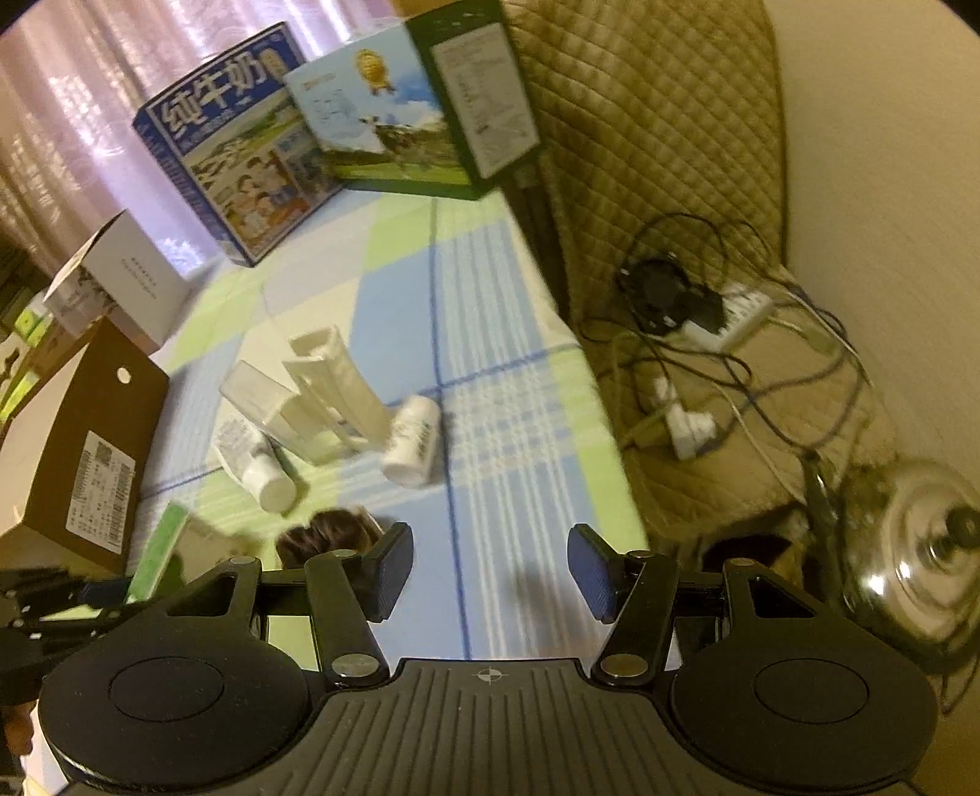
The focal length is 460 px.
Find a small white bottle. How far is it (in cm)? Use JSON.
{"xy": [414, 447], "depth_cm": 25.0}
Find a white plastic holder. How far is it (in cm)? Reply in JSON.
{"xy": [334, 383], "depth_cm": 23.8}
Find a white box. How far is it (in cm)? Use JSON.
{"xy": [117, 282], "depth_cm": 43.3}
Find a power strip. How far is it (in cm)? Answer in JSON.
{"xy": [729, 319], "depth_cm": 61.1}
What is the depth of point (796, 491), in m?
0.474
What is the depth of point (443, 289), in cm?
35.9
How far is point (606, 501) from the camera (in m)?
0.223
